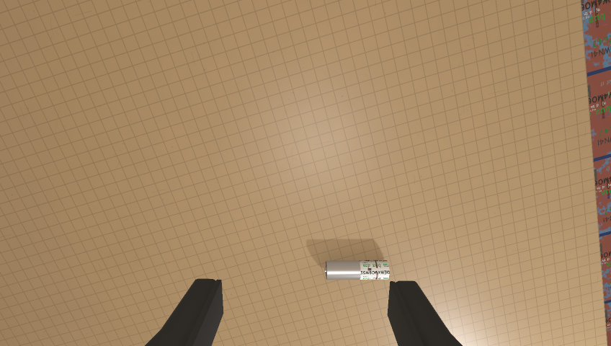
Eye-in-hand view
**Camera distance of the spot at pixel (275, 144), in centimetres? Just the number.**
36.0

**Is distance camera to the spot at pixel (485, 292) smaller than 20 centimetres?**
Nope.

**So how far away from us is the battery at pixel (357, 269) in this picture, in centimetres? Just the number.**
37.7

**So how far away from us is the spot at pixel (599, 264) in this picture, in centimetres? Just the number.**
40.2

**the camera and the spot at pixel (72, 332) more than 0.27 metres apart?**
Yep.

